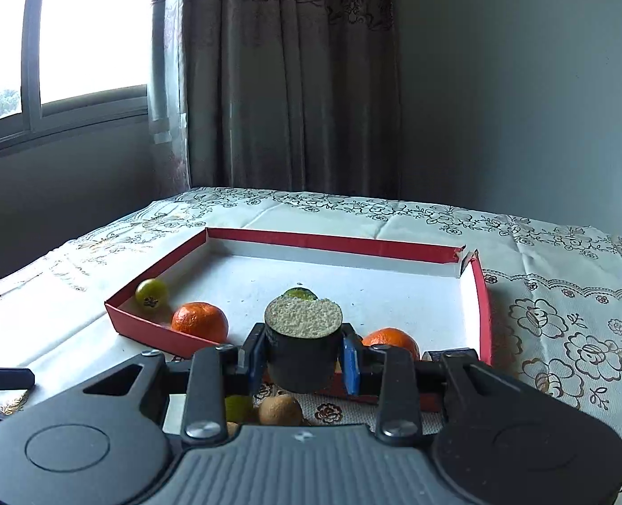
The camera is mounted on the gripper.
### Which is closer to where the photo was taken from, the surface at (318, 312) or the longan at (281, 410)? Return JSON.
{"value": "surface at (318, 312)"}

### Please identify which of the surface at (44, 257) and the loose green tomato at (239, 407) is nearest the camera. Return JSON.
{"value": "loose green tomato at (239, 407)"}

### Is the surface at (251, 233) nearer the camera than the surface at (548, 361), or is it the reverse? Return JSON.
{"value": "surface at (548, 361)"}

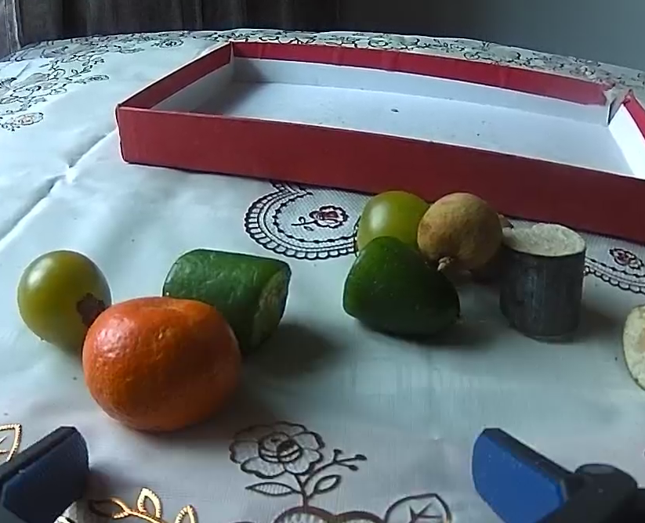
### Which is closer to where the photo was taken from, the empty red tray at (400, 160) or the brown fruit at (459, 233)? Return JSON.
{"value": "brown fruit"}

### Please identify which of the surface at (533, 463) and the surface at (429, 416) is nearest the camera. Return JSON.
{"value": "surface at (533, 463)"}

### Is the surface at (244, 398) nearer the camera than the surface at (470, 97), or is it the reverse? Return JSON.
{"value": "surface at (244, 398)"}

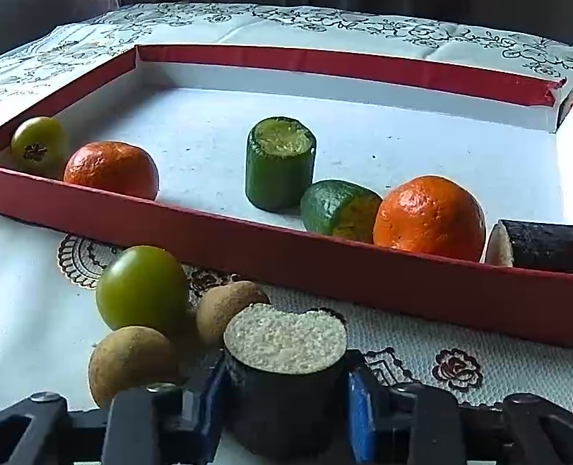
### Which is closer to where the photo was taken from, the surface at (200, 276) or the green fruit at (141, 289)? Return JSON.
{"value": "green fruit at (141, 289)"}

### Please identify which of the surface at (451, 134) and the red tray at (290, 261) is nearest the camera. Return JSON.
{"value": "red tray at (290, 261)"}

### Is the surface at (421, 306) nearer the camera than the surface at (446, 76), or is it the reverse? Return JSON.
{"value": "surface at (421, 306)"}

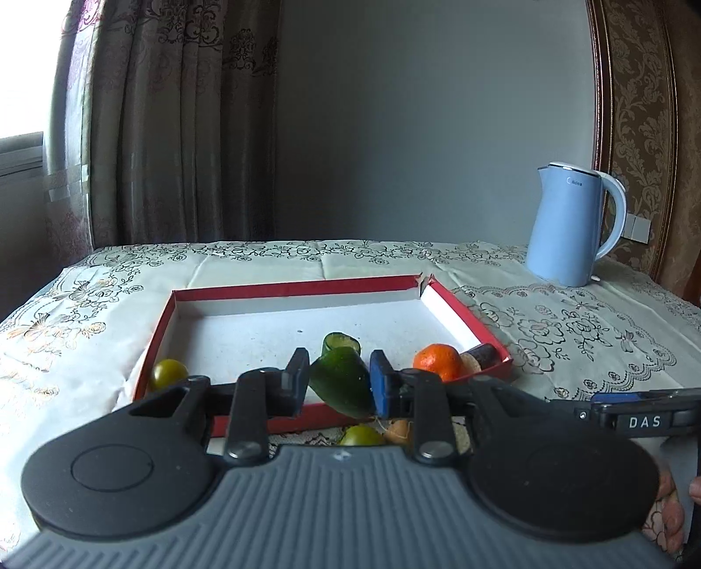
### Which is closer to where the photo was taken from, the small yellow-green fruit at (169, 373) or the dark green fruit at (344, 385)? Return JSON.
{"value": "dark green fruit"}

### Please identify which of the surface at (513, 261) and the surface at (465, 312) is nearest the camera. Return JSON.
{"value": "surface at (465, 312)"}

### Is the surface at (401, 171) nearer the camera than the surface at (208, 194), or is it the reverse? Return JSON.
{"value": "surface at (208, 194)"}

